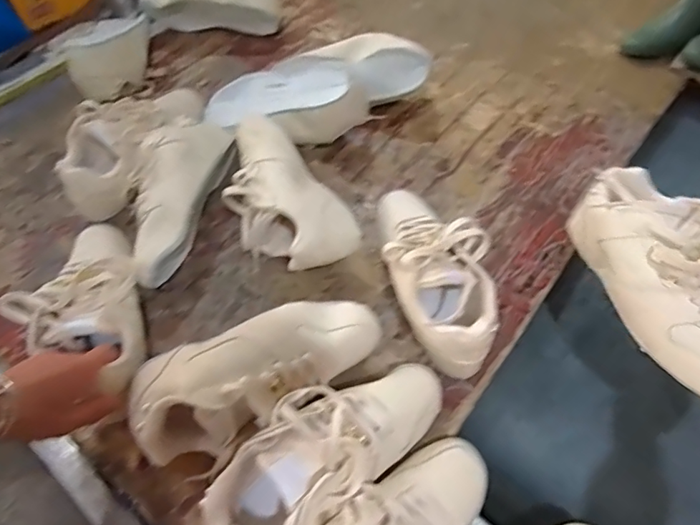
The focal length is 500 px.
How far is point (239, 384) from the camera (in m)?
0.42
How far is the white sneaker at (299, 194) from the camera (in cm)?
59.8
